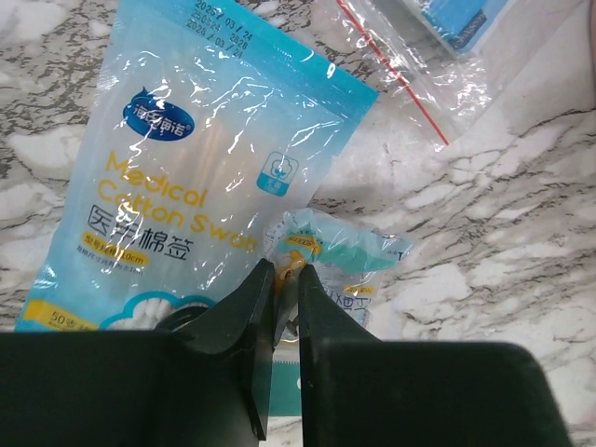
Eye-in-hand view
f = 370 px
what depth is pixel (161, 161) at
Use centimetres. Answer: 14
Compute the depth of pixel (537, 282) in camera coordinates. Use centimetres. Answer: 21
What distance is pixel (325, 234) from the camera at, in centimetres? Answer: 14
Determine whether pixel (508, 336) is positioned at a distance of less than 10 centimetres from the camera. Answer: no
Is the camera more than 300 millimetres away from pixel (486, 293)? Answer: no
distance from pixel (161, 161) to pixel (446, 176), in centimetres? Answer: 13
